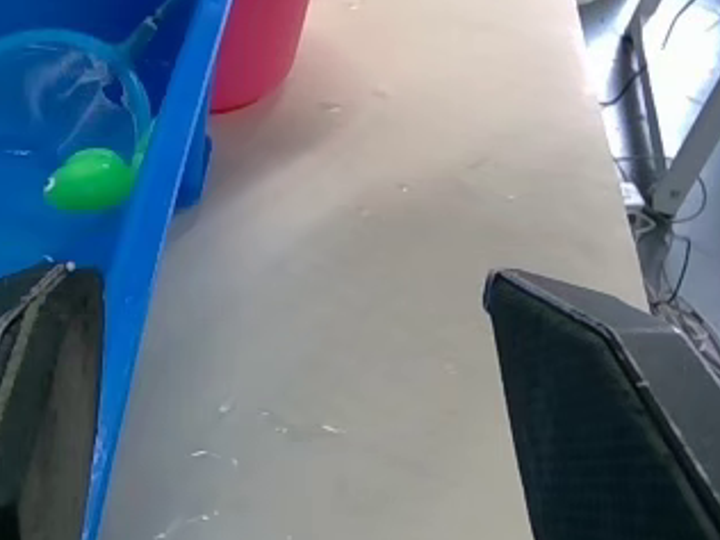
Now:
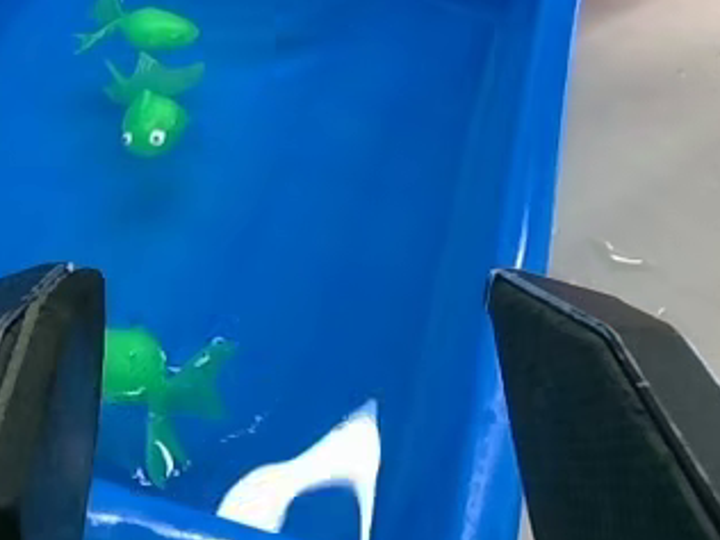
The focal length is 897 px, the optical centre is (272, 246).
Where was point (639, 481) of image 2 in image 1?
on the gripper
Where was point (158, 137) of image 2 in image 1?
out of view
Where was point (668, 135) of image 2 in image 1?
[347, 278]
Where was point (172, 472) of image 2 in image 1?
out of view
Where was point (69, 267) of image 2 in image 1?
on the gripper
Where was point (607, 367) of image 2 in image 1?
on the gripper
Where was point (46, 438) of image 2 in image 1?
on the gripper
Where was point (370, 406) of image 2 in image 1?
out of view
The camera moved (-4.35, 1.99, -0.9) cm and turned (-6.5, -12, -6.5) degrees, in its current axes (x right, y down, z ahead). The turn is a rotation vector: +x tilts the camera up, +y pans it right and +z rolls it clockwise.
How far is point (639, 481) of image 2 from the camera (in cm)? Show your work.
Same point in image 1: it moves with the camera, so can't triangulate
Depth ~ 6.5 cm
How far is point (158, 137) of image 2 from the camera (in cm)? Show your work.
Same point in image 1: out of view, so can't triangulate
Depth ~ 22.6 cm
